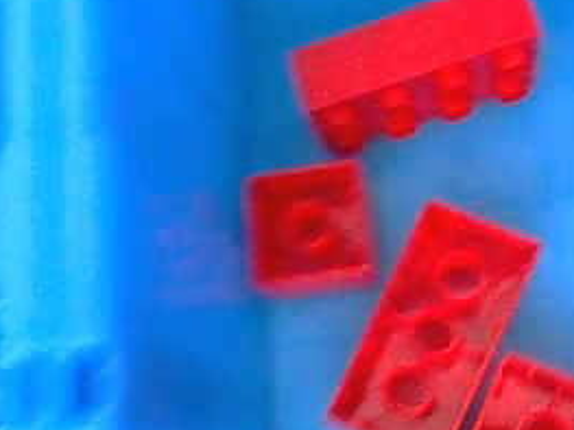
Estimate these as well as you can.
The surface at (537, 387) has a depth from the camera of 212 millimeters.
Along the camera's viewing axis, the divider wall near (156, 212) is 179 millimeters out.
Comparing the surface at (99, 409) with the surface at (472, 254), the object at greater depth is the surface at (472, 254).
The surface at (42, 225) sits 156 millimeters from the camera.
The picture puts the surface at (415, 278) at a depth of 225 millimeters.
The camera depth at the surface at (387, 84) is 232 millimeters.
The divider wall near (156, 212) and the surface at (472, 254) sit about 89 millimeters from each other.
